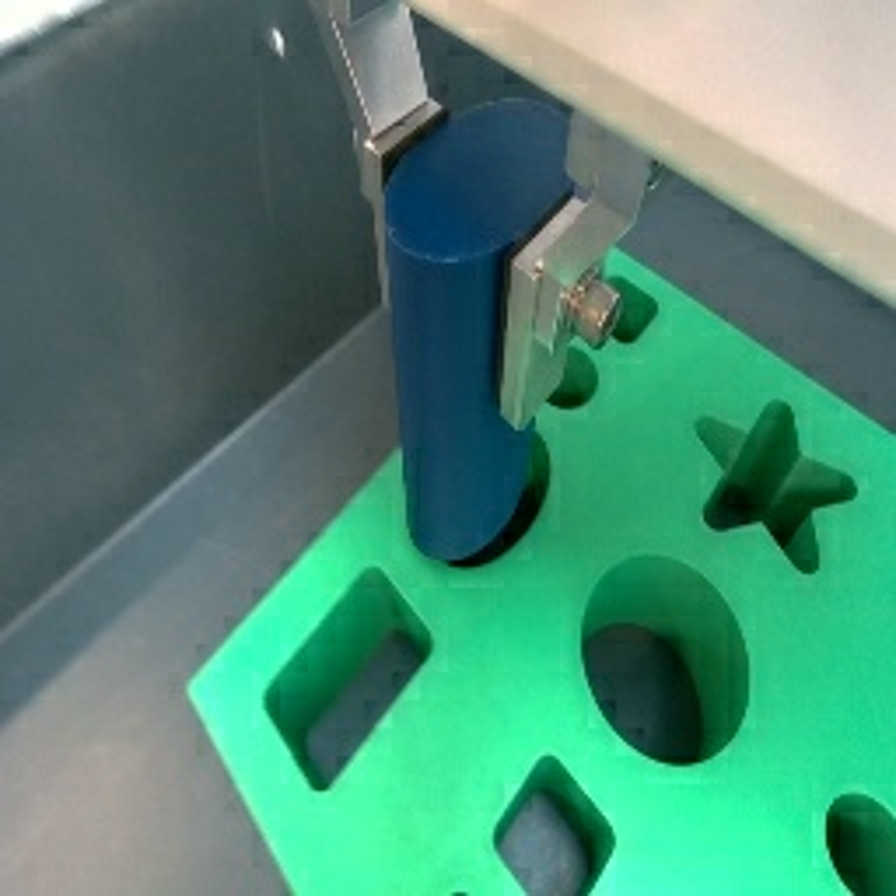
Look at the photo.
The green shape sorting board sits 177 mm from the camera.
